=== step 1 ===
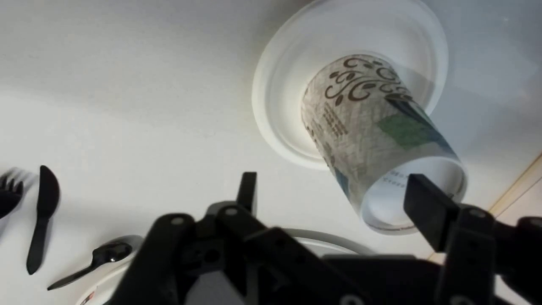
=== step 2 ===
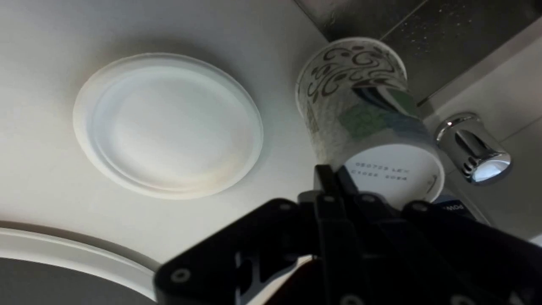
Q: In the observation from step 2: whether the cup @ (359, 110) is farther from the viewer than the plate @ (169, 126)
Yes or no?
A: No
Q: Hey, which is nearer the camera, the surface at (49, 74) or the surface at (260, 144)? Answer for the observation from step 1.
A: The surface at (49, 74)
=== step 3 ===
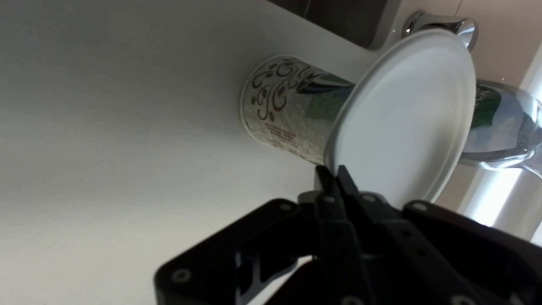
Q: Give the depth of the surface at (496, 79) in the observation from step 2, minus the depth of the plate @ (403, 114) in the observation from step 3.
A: 3.7 inches
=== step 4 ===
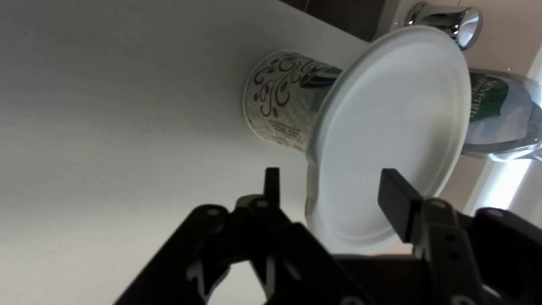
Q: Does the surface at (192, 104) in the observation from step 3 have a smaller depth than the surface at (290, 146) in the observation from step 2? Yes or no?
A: Yes
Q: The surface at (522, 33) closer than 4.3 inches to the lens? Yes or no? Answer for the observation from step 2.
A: No
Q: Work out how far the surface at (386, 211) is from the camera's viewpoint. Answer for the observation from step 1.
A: 6.6 inches
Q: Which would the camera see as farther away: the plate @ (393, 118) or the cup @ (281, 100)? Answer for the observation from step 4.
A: The cup
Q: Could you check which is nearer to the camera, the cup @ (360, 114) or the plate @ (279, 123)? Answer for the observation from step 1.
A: The cup
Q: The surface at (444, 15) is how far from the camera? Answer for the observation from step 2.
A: 9.4 inches
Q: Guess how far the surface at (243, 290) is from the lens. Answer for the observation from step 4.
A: 14.3 inches
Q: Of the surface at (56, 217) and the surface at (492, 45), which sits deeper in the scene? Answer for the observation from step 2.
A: The surface at (56, 217)
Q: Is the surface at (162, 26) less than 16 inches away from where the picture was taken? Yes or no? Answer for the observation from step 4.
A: Yes
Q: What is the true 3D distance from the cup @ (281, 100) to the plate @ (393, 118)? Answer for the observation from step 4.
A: 3.1 inches
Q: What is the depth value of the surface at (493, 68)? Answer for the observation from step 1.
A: 10.1 inches
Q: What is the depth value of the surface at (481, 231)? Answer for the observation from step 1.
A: 4.2 inches
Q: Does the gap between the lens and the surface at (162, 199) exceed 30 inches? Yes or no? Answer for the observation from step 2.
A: No
